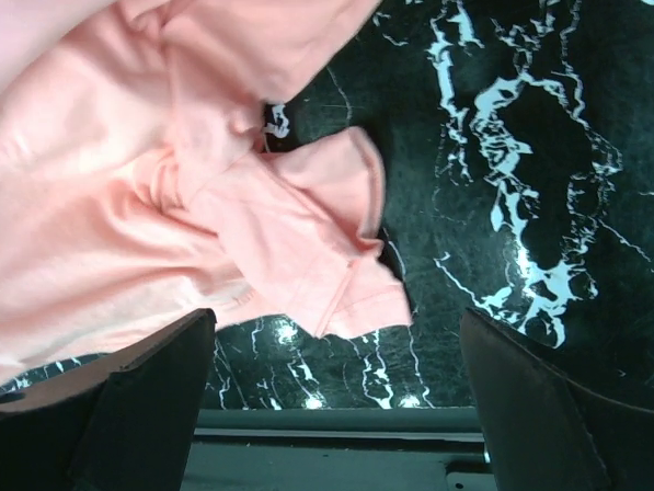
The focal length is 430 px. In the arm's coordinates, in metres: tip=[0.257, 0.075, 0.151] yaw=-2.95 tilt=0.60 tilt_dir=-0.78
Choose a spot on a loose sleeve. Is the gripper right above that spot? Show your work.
Loose sleeve: pixel (316, 248)
Spot straight below the gripper: (417, 214)
Offset right in the image ≈ -0.056 m
Offset up in the image ≈ -0.018 m
Image right, in the arm's axes = (cos(yaw), sin(yaw)) = (cos(-2.95), sin(-2.95)) = (-0.982, -0.190)
Image up, in the arm's axes = (-sin(yaw), cos(yaw)) = (0.190, -0.982)
Move = offset right · image right + offset up · image up = -0.056 · (-0.982, -0.190) + (-0.018) · (0.190, -0.982) = (0.052, 0.028) m
New position = tip + move = (0.257, 0.075) + (0.052, 0.028) = (0.309, 0.103) m
Length of the move = √(0.052² + 0.028²) = 0.059 m
Lined up (within 0.02 m)? 0.059 ≥ 0.02, so no
